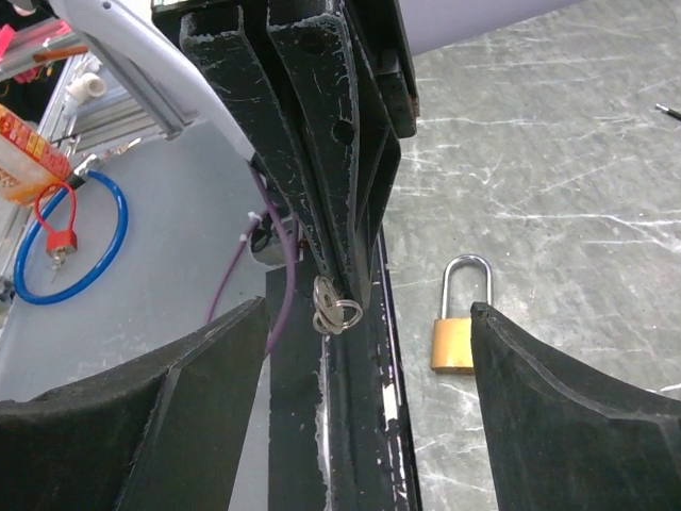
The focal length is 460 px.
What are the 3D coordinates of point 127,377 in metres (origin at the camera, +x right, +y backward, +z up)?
(-0.039, -0.088, -0.022)

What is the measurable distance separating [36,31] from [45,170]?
581 millimetres

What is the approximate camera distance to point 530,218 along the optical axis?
0.440 m

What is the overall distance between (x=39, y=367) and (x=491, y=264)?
52.7cm

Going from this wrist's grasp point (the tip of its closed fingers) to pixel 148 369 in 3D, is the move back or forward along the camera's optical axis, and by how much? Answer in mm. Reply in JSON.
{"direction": "back", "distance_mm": 57}

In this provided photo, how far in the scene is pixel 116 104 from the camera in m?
0.863

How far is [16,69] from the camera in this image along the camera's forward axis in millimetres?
1087

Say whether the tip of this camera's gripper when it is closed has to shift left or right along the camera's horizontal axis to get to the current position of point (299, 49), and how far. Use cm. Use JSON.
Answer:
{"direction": "left", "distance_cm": 2.0}

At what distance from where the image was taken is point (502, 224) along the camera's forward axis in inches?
17.66

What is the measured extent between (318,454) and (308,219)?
10.89 inches

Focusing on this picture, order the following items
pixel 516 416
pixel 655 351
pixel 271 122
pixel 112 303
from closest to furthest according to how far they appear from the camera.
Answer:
pixel 516 416
pixel 271 122
pixel 655 351
pixel 112 303

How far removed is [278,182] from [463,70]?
0.502 m

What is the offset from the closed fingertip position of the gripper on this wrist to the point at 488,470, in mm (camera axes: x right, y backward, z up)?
(104, -192, -145)

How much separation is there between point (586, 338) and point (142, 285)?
19.36 inches

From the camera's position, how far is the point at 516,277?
1.357ft

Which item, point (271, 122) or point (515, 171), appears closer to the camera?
point (271, 122)

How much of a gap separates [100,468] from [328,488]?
34.6cm

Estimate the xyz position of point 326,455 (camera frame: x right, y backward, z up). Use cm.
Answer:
(-1.1, -38.9, -16.7)

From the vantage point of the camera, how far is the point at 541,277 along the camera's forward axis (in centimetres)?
40.5

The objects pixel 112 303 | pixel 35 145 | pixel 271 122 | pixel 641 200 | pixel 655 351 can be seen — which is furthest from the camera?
pixel 35 145

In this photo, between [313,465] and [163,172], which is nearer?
[313,465]

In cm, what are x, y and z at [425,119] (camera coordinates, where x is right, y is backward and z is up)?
(10.6, -56.6, 16.9)

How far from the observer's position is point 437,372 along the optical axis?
15.45 inches

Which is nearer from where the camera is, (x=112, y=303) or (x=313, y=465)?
(x=313, y=465)

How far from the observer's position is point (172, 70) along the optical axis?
1.290 feet

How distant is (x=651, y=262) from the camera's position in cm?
37.5

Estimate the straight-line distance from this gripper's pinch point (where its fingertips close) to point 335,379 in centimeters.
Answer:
29.0
